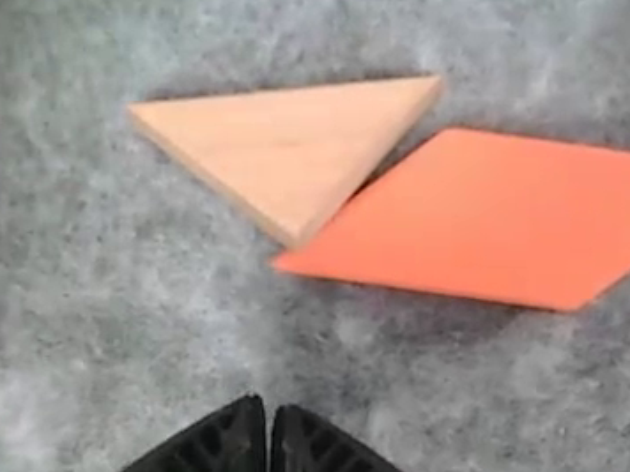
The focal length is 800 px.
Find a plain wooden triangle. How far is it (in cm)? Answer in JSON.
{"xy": [284, 147], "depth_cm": 12.0}
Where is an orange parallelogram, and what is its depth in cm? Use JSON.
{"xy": [514, 216], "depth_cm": 12.5}
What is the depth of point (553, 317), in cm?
13.4
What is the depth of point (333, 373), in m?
0.135
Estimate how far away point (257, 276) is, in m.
0.133
